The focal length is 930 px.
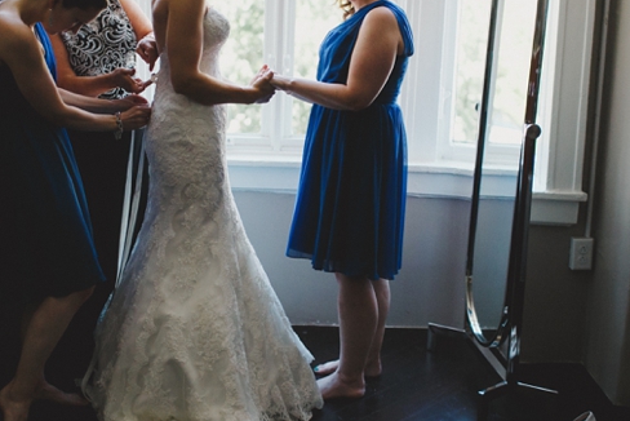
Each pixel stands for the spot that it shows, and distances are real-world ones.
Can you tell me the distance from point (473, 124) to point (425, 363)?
0.90 metres

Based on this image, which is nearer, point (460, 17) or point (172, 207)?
point (172, 207)

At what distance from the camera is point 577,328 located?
11.3 ft

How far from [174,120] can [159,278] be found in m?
0.46

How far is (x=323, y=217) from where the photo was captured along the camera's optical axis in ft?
9.58

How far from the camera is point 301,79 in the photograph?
9.09ft

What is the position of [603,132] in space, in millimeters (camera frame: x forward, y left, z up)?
(3300, -993, 272)

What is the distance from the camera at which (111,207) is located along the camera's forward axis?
2.94 meters

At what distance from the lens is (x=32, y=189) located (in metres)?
2.52

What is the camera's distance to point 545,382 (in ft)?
10.7

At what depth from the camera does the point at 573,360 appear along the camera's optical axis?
11.4 feet

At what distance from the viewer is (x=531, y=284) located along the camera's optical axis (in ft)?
11.3

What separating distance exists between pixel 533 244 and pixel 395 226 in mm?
694

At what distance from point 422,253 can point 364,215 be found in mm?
782

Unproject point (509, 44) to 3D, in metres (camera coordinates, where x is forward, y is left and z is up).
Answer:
(2.97, -0.61, 0.52)

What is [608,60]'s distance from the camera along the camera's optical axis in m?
3.25

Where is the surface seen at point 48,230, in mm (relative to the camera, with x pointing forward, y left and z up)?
(2554, 739, -56)

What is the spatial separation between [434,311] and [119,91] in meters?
1.54

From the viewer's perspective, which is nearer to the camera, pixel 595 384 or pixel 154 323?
pixel 154 323

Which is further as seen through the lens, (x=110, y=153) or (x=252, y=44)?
(x=252, y=44)

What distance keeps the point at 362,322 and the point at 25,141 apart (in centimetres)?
118
